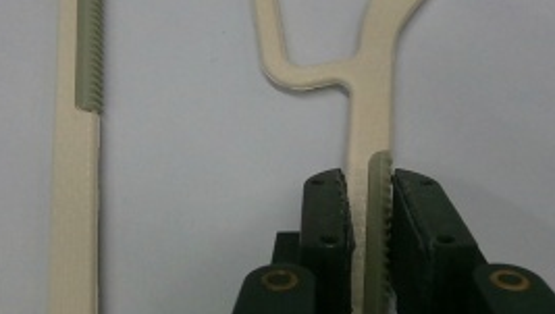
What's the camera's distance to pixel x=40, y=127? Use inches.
5.2 in
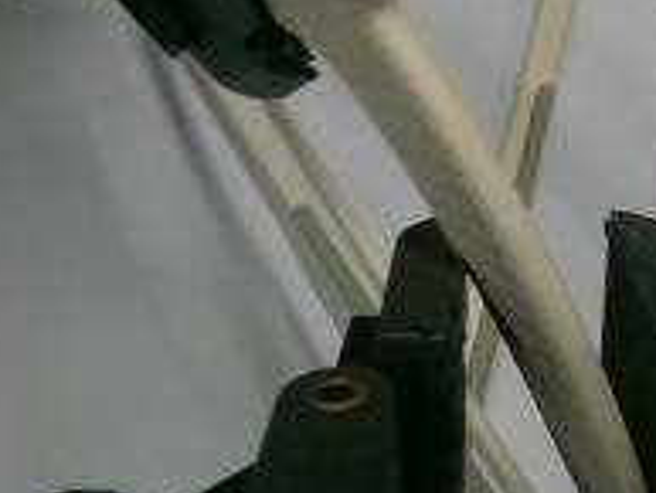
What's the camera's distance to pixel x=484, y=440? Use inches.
7.3 in
